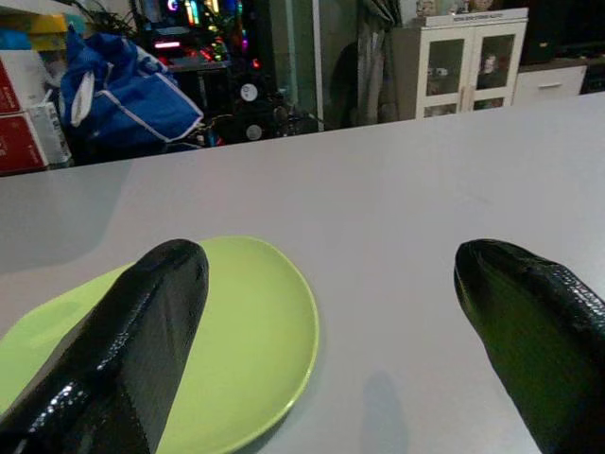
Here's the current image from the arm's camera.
Query: depth from camera for the point at [120, 72]
(in mm) A rough figure will do. Tell me briefly.
Result: Looks like 794 mm.
Query: depth from camera for the point at [125, 103]
(in mm) A rough figure will do. Tell me briefly.
Result: Looks like 781 mm.
Query: depth from camera for the point at [566, 309]
(in mm) A rough figure will do. Tell me briefly.
Result: Looks like 66 mm.
Query: depth from camera for the point at [294, 375]
(in mm) A rough figure will do. Tell me briefly.
Result: Looks like 221 mm.
Query: depth from camera for the point at [49, 333]
(in mm) A rough figure will do. Tell me briefly.
Result: Looks like 276 mm.
Query: depth from camera for the point at [516, 390]
(in mm) A rough figure will do. Tell me briefly.
Result: Looks like 81 mm.
Query: Where along the depth axis is the point at [122, 337], counting from the camera? (in mm) A rough figure will do. Tell me briefly.
Result: Roughly 61 mm.
